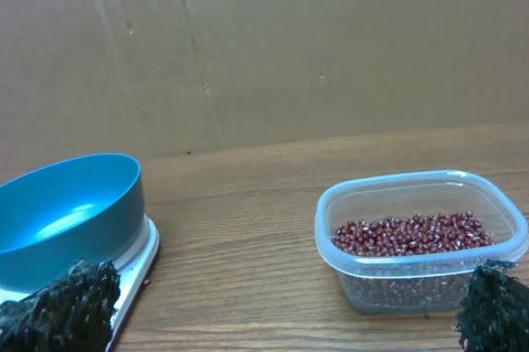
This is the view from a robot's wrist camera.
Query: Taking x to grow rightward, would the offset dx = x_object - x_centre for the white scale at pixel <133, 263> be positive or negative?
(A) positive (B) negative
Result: (B)
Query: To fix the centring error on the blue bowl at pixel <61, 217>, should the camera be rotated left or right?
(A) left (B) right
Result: (A)
